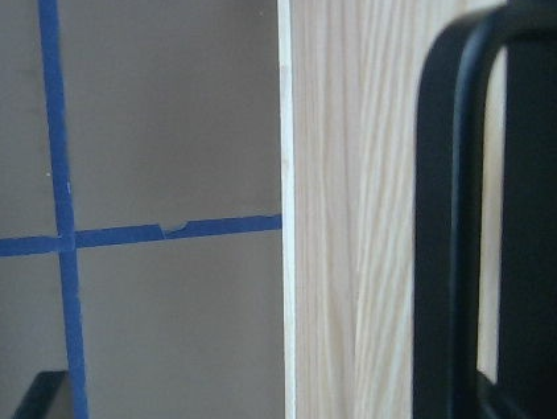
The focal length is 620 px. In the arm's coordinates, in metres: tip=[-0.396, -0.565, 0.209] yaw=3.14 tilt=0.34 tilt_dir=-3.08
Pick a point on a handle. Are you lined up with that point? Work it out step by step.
Handle: at (457, 70)
Spot straight below the gripper: (119, 244)
Gap right in the picture ≈ 0.027 m
Gap up in the picture ≈ 0.076 m
Picture right, in the arm's axes = (cos(yaw), sin(yaw)) = (cos(3.14), sin(3.14)) = (-1.000, 0.002)
Picture up, in the arm's axes = (-sin(yaw), cos(yaw)) = (-0.002, -1.000)
Move = gap right * picture right + gap up * picture up = 0.027 * (-1.000, 0.002) + 0.076 * (-0.002, -1.000) = (-0.027, -0.076) m
New position = tip + move = (-0.396, -0.565) + (-0.027, -0.076) = (-0.423, -0.641) m
Length of the move = sqrt((-0.027)^2 + (-0.076)^2) = 0.081 m
Lined up (within 0.02 m)? 0.081 >= 0.02, so no
